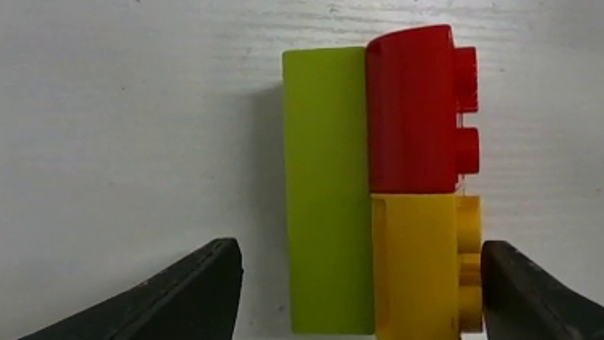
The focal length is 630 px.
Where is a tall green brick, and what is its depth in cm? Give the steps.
Position in the image: (322, 79)
Edges: (323, 48), (333, 332)
Span in pixels = √((333 - 323)² + (332 - 48)²) = 284 px
Physical span ≈ 6.2 cm
Distance from the camera = focal length · physical span / span in pixels = 630 · 6.2 / 284 = 13.8 cm
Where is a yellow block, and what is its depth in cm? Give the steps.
Position in the image: (426, 236)
Edges: (374, 276), (480, 274)
Span in pixels = √((480 - 374)² + (276 - 274)²) = 106 px
Physical span ≈ 2.2 cm
Distance from the camera = focal length · physical span / span in pixels = 630 · 2.2 / 106 = 13.1 cm
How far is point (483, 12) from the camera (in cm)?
18.2
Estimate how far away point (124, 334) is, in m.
0.088
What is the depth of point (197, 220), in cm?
16.0
